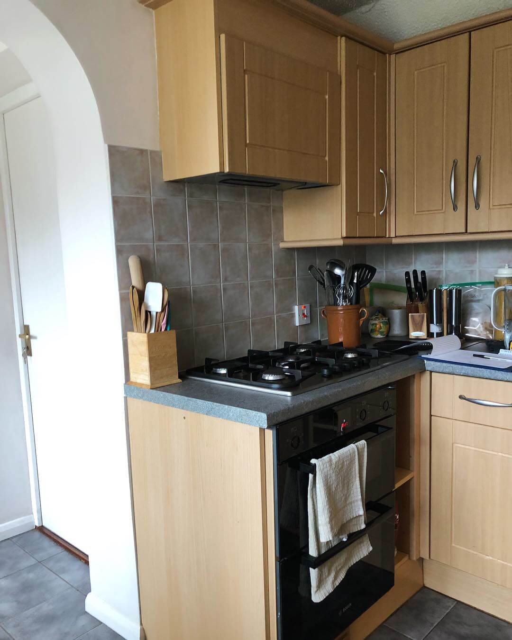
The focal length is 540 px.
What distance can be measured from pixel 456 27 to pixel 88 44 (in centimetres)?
138

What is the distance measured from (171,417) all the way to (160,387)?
0.39ft

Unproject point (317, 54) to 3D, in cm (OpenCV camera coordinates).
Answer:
(23, -97, 199)

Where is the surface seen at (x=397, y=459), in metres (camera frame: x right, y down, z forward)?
(0.55, 0.54, 2.11)

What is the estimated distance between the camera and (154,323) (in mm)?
1730

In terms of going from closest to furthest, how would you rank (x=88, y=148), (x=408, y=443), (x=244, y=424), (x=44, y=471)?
1. (x=244, y=424)
2. (x=88, y=148)
3. (x=408, y=443)
4. (x=44, y=471)

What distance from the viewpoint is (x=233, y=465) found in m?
1.49

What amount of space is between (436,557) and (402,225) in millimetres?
1334

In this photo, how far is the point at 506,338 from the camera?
215 centimetres

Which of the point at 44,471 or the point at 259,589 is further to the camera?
the point at 44,471

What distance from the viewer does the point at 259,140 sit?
177 cm

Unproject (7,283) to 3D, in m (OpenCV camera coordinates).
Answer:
(-1.20, -0.18, 2.63)

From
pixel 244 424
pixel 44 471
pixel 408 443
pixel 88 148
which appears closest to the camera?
pixel 244 424

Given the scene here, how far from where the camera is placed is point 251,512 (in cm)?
146

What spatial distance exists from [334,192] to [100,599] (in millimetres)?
1800

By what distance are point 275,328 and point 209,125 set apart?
0.94m

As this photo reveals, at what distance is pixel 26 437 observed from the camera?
2734 mm

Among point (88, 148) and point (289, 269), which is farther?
point (289, 269)

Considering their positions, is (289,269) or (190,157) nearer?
(190,157)

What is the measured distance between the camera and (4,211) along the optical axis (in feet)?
8.51

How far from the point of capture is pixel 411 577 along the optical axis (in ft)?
6.88

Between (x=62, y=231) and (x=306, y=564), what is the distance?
137cm

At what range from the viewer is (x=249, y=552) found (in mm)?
1481
